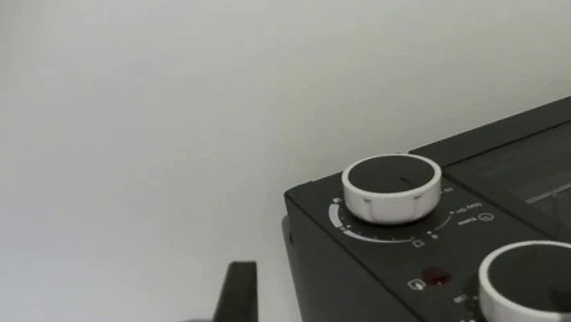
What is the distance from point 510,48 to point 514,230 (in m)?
0.148

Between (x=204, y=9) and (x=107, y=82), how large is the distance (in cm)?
5.3

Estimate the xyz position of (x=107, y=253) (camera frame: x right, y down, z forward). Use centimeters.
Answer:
(-8.2, 4.3, 27.6)

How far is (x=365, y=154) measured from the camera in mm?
318

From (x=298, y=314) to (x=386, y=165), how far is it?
0.114m

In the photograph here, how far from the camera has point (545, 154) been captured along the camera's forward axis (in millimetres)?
294

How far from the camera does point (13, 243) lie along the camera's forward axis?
0.259 meters

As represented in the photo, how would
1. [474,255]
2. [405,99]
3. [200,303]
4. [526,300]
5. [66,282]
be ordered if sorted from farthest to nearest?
[405,99] → [200,303] → [66,282] → [474,255] → [526,300]

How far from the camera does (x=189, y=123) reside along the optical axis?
10.94 inches

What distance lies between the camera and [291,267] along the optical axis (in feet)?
1.029

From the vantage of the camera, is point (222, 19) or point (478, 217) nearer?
point (478, 217)

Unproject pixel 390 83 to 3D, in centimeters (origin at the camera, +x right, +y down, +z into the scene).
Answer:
(5.5, -4.0, 31.5)

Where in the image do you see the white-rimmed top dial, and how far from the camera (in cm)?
(524,285), 17.5 cm

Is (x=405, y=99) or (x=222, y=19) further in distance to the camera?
(x=405, y=99)

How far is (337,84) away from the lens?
303 millimetres

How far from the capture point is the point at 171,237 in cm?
28.6

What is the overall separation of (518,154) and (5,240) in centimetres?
24.3

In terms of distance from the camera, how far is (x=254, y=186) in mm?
298
